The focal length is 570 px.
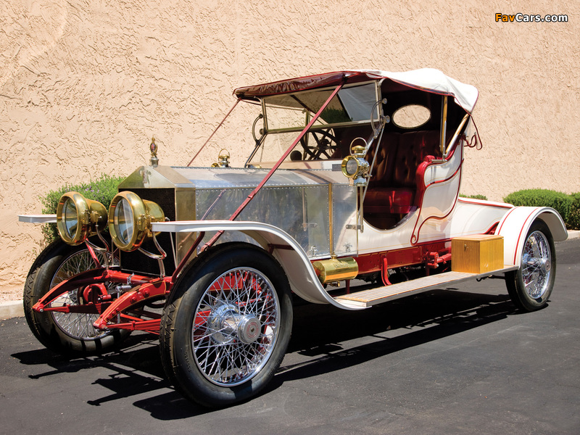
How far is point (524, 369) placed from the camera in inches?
159

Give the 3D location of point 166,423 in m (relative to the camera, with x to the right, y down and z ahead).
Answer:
(-0.69, 1.16, 3.22)

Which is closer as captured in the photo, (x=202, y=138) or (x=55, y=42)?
(x=55, y=42)

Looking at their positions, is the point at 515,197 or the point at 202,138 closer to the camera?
the point at 202,138

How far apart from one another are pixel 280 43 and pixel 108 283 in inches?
253

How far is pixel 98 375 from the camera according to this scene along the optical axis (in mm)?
4148

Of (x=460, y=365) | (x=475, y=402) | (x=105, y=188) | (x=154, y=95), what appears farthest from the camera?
(x=154, y=95)

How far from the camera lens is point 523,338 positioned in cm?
488

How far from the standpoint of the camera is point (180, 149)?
27.5 feet

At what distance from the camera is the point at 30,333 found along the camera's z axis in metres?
5.27

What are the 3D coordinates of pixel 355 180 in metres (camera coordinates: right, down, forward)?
(0.52, -0.29, 4.52)

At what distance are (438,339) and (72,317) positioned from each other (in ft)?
9.96

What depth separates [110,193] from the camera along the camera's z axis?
6629 mm

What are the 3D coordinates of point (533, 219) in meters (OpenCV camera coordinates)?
(2.50, 0.02, 5.90)

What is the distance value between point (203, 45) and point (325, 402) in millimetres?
6522

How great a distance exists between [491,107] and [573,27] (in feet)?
17.0

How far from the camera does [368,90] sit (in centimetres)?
489

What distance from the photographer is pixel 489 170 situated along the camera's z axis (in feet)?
47.1

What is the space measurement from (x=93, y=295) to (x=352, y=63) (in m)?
8.29

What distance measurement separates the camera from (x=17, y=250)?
22.6 ft

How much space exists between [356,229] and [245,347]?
1.47 m

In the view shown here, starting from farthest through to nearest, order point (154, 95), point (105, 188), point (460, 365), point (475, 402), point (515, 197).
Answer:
point (515, 197), point (154, 95), point (105, 188), point (460, 365), point (475, 402)

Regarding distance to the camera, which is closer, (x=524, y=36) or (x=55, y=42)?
(x=55, y=42)
